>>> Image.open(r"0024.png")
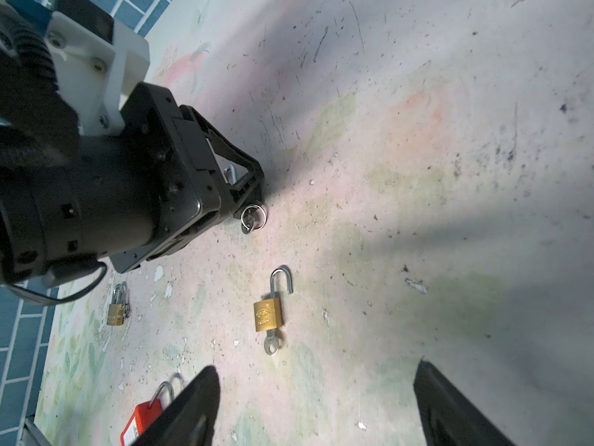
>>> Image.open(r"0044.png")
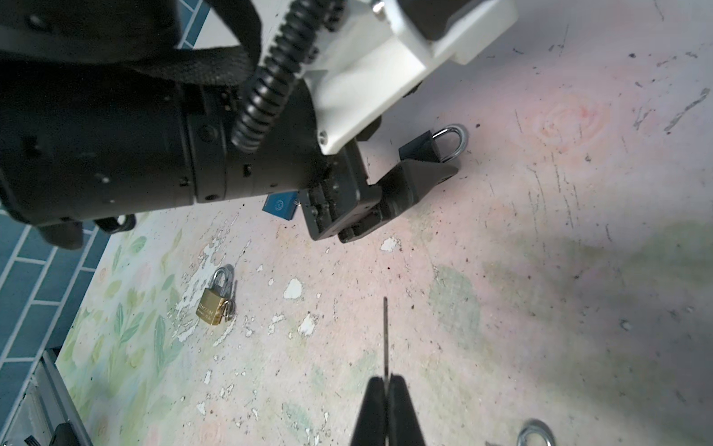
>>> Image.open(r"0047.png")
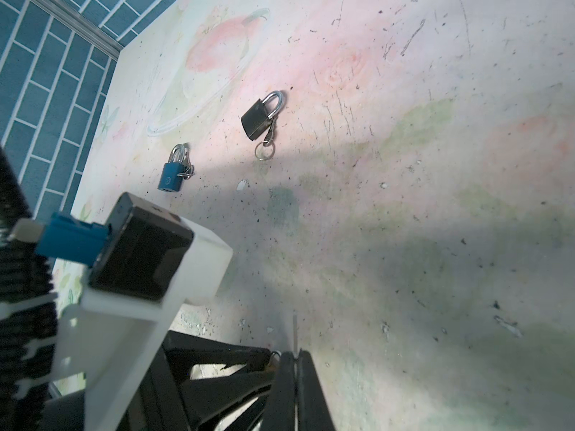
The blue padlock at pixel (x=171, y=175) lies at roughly 12.7 inches from the camera.
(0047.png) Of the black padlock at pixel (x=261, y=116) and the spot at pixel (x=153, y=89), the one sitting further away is the spot at pixel (x=153, y=89).
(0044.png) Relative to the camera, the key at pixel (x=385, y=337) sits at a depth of 7.8 inches.
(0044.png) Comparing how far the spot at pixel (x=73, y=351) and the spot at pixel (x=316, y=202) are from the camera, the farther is the spot at pixel (x=73, y=351).
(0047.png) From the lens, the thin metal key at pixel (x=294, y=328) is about 7.1 inches away.
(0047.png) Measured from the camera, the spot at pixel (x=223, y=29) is 14.6 inches away.
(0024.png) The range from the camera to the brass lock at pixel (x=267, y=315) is 7.0 inches.
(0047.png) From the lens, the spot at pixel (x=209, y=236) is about 3.9 inches away.
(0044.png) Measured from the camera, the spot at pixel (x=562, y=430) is 5.6 inches away.
